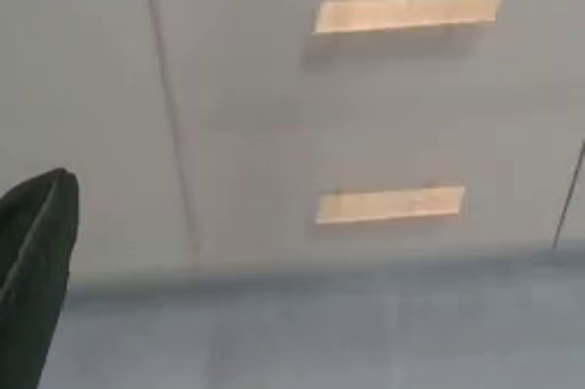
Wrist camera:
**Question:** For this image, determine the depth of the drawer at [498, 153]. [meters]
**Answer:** 0.802 meters or so.

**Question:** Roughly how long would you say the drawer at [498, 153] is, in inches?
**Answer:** close to 16.3 inches

